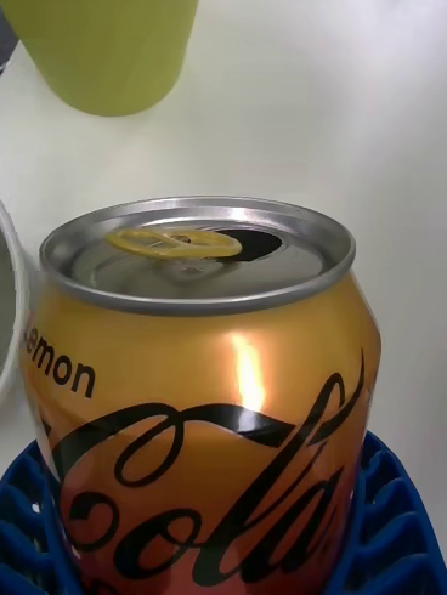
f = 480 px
1. For this image, determine the depth of pixel column 340, row 175. Measure in cm. Tell me briefly.
52.7 cm, roughly.
2. How far away does pixel column 0, row 170 sit from the point where this was shot? Measure in cm. Tell me briefly.
Roughly 47.1 cm from the viewpoint.
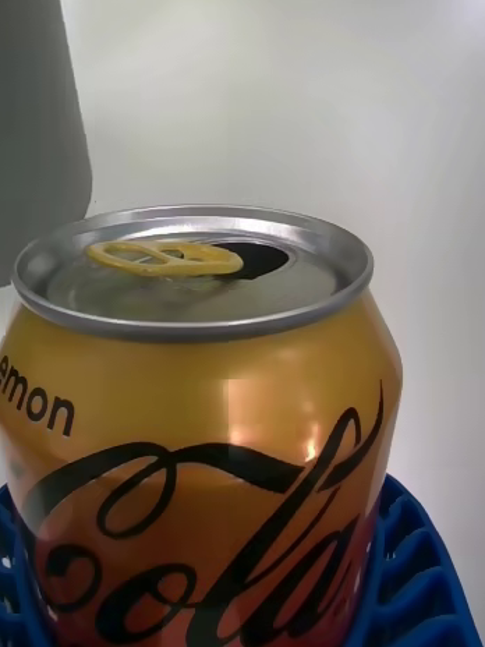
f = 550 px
3. For this image, determine the depth of pixel column 60, row 73. Measure in cm. Tell me briefly.
24.4 cm, roughly.
4. How far away does pixel column 450, row 543 sit from the point where this was shot? Measure in cm. Tell me briefly.
Roughly 34.9 cm from the viewpoint.
